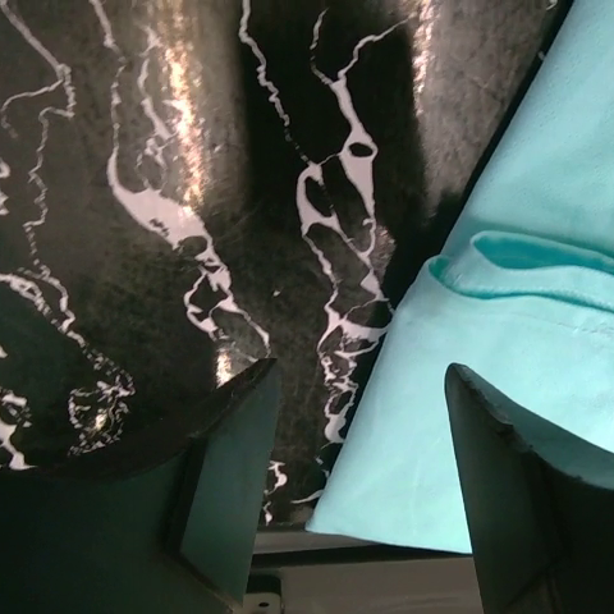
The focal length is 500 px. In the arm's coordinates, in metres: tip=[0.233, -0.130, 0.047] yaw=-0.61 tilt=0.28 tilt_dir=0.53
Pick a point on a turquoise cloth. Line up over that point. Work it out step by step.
Turquoise cloth: pixel (601, 282)
Spot straight below the gripper: (351, 302)
Error right in the image ≈ 0.081 m
Error up in the image ≈ 0.016 m
Image right, in the arm's axes = (cos(yaw), sin(yaw)) = (cos(-0.61), sin(-0.61)) = (0.820, -0.573)
Image up, in the arm's axes = (-sin(yaw), cos(yaw)) = (0.573, 0.820)
Move = error right × image right + error up × image up = 0.081 × (0.820, -0.573) + 0.016 × (0.573, 0.820) = (0.076, -0.033) m
Target = tip + move = (0.233, -0.130) + (0.076, -0.033) = (0.309, -0.163) m
Length of the move = √(0.076² + (-0.033)²) = 0.083 m
Lined up before moving (within 0.02 m)? 0.083 ≥ 0.02, so no
